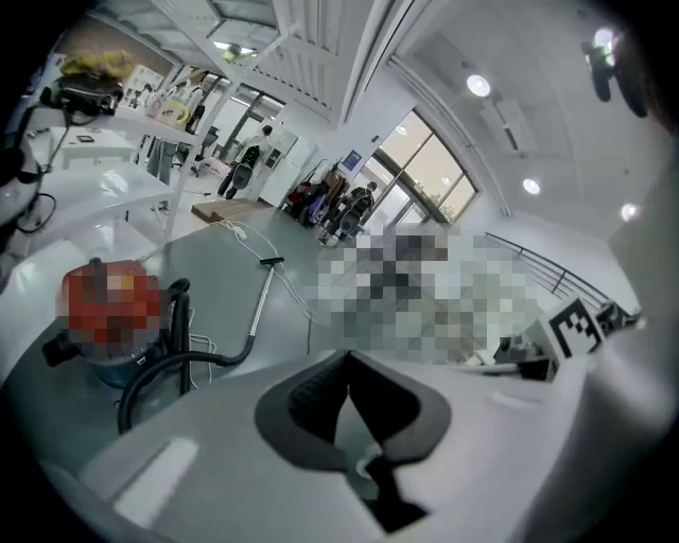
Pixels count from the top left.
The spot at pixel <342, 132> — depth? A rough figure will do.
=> 324 centimeters.
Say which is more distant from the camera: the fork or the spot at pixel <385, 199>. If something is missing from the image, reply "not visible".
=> not visible
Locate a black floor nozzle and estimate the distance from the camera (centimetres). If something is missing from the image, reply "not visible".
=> <272, 260>, 146 centimeters
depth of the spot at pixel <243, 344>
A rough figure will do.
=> 74 centimeters.
